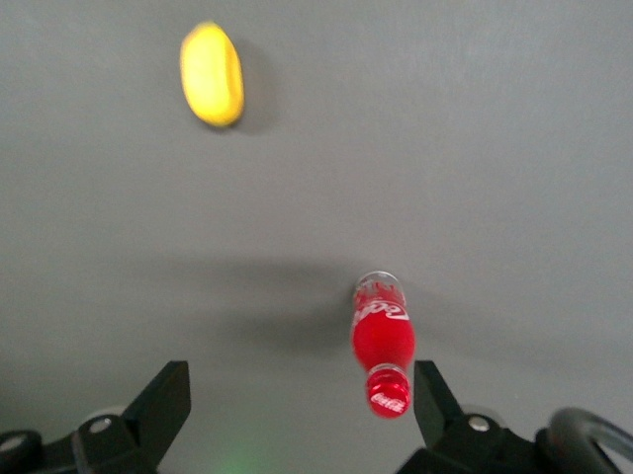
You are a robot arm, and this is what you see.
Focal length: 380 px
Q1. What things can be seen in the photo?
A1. A red bottle with white lettering, a rounded yellow object, and parts of a black gripper are in view.

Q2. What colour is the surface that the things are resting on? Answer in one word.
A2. Grey

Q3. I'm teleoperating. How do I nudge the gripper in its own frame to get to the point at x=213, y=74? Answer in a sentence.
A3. The move is 0.085 m left, 0.171 m up and 0.197 m forward.

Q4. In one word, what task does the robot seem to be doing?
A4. Grasping

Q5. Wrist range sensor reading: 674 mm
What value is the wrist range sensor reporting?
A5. The wrist range sensor is reporting 674 mm.

